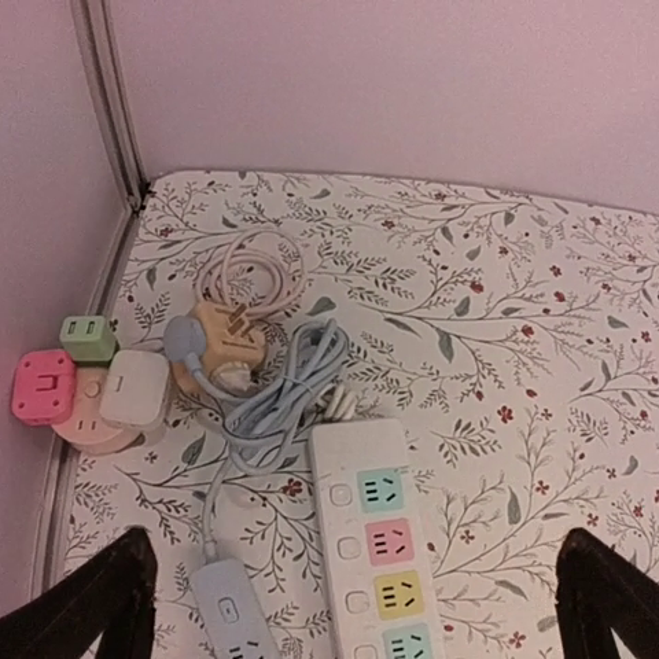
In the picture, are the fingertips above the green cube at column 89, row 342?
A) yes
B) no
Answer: B
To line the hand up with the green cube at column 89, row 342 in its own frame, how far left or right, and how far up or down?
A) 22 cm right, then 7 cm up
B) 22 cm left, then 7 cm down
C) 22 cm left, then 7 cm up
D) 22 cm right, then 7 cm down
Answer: B
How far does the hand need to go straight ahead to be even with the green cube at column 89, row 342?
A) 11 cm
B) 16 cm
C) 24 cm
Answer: C
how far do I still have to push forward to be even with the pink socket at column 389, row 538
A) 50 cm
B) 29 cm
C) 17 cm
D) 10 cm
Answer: C
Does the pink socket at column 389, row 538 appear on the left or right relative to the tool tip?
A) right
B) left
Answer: A
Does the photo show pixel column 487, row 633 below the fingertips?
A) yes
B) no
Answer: A
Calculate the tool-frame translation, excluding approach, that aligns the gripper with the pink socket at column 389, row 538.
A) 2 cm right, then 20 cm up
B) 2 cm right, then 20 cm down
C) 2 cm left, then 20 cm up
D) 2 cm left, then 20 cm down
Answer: B
